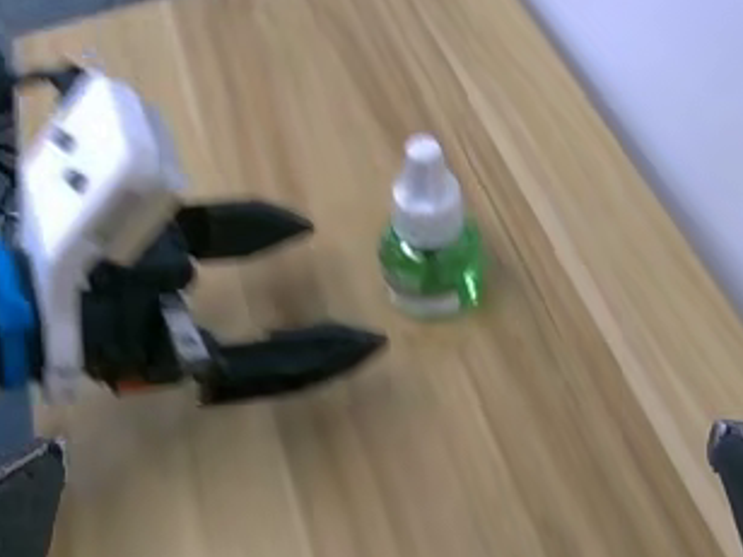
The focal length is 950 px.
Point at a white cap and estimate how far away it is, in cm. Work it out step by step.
Location: (428, 196)
Endpoints: (428, 136), (428, 249)
Apparent span = 249 - 136 = 113 px
Actual span ~ 4.6 cm
Distance from the camera = focal length * actual span / apparent span = 950 * 4.6 / 113 = 38.7 cm
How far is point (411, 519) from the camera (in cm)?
37.2
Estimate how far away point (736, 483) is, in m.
0.102
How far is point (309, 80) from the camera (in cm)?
55.8
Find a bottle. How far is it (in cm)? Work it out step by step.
Location: (428, 251)
Endpoints: (381, 241), (466, 215)
Apparent span = sqrt((466 - 381)**2 + (241 - 215)**2) = 89 px
Actual span ~ 3.8 cm
Distance from the camera = focal length * actual span / apparent span = 950 * 3.8 / 89 = 40.6 cm
